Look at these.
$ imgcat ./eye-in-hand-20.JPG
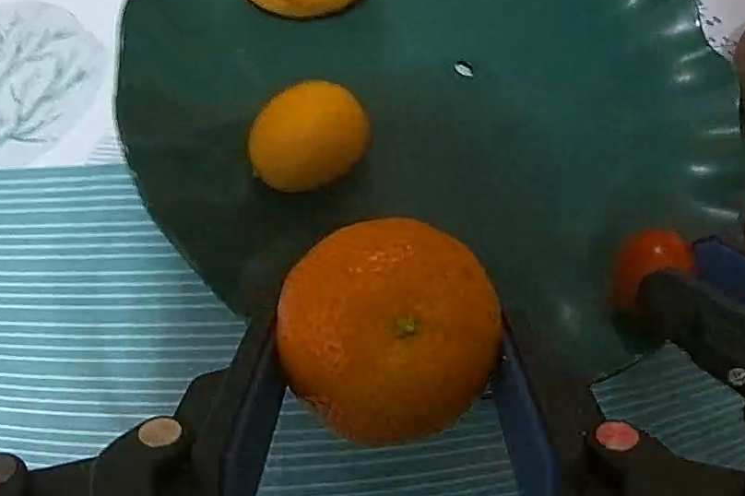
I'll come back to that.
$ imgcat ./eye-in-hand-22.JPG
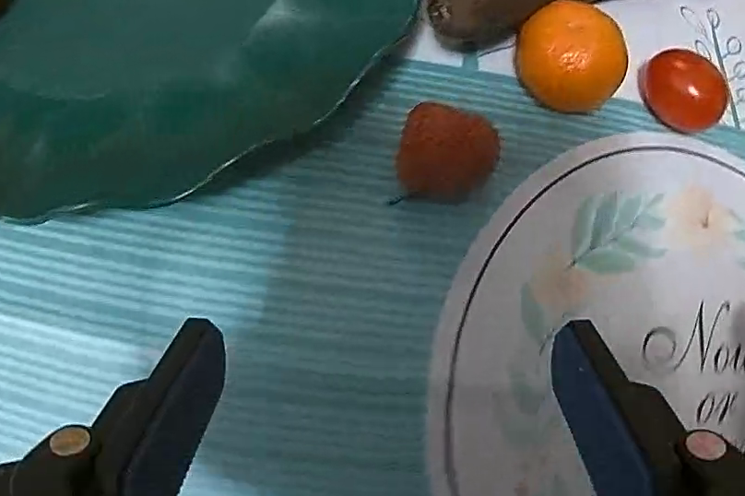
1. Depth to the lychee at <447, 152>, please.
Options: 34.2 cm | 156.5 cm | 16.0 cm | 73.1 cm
16.0 cm
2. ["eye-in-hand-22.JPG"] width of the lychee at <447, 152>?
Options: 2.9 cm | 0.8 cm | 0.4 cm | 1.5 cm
2.9 cm
